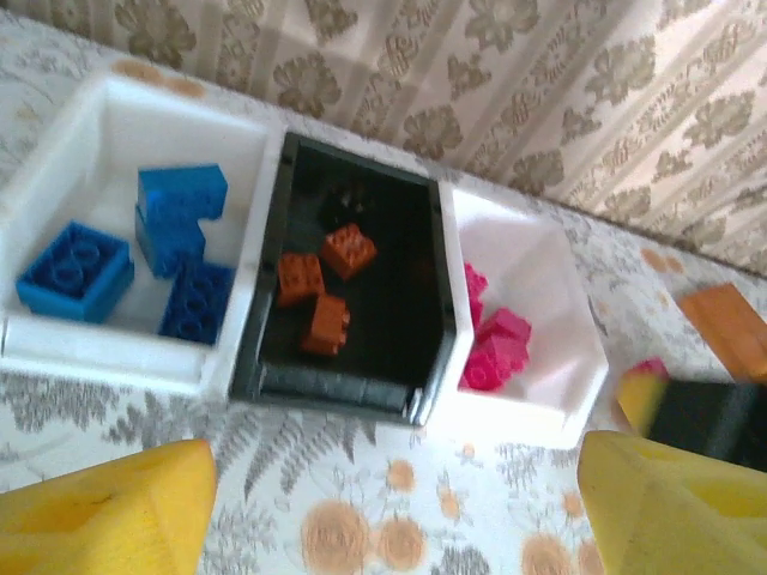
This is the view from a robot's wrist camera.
Question: How wide does the black tray @ (398,320) measure?
Answer: 12 cm.

Question: Would the blue lego @ (80,276) make it through a 3 cm-wide passage? Reply YES or NO.
Answer: NO.

